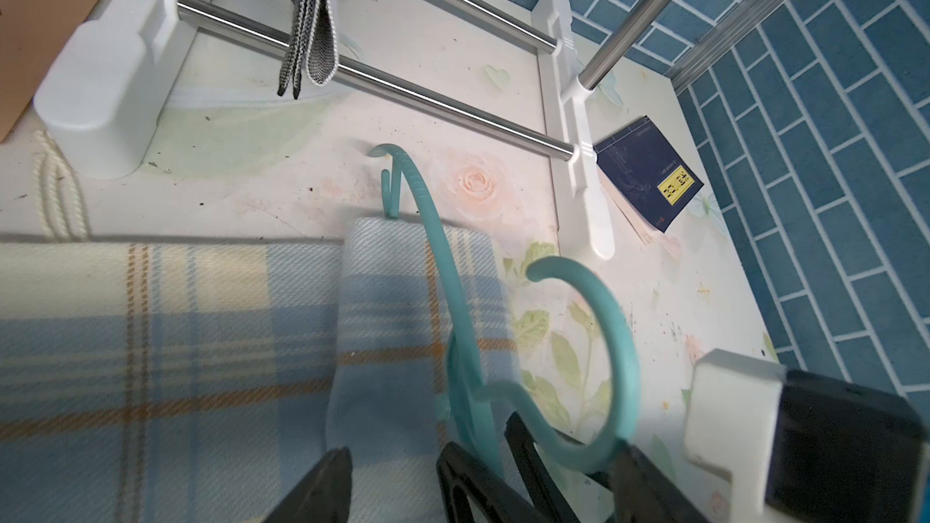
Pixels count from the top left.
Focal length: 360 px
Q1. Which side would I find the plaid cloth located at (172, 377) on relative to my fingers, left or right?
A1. left

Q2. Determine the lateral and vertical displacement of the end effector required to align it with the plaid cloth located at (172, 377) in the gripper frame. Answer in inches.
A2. 6.2 inches to the left, 2.0 inches down

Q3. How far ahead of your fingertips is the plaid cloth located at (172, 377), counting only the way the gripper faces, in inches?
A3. 3.0 inches

